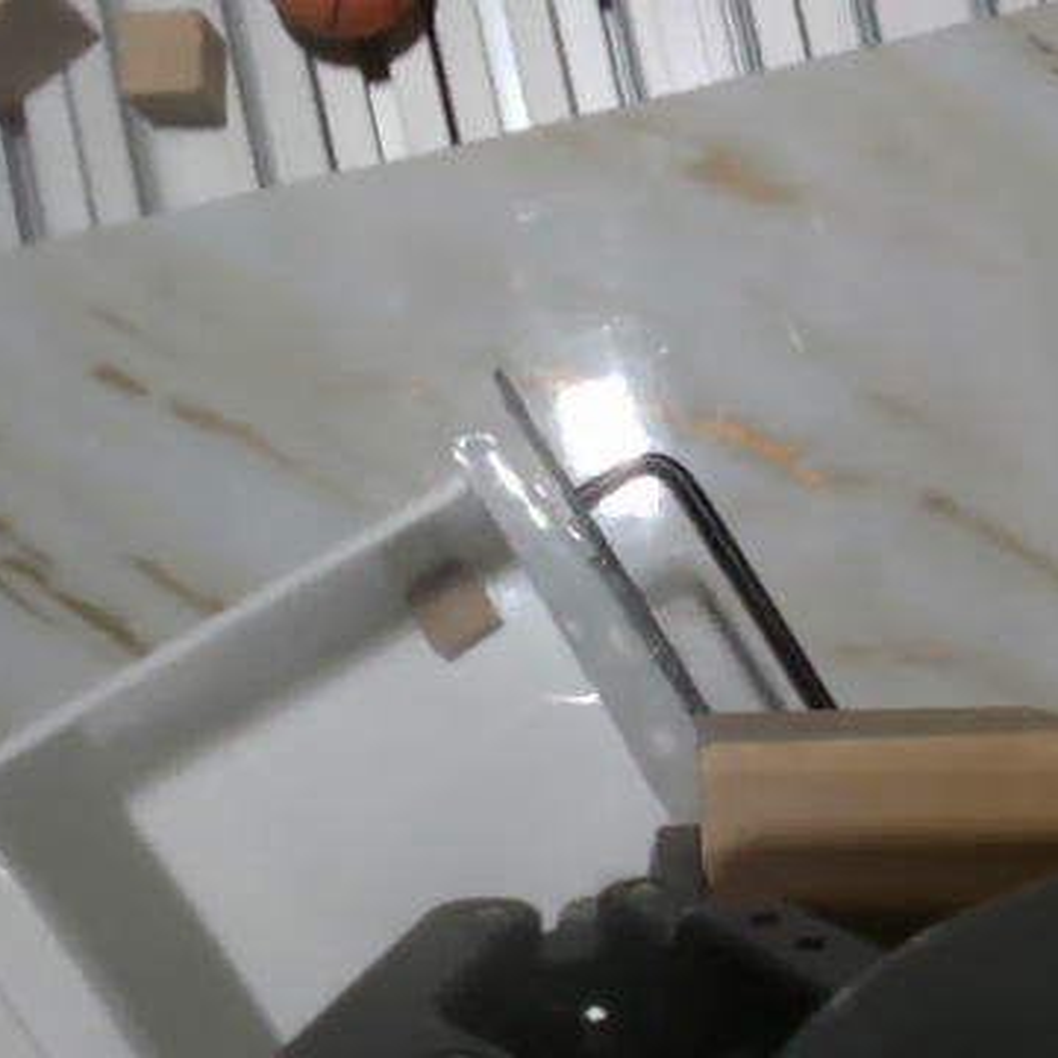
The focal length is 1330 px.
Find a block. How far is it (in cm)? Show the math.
Position in the image: (171, 69)
Endpoints: (121, 67), (224, 67)
Span in the image = 224 − 121 = 103 px
Physical span ≈ 3.5 cm
Depth = focal length × physical span ÷ span in the image = 1330 × 3.5 ÷ 103 = 45.2 cm
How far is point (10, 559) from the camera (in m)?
0.483
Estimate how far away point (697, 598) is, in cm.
48.2
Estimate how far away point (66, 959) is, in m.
0.280
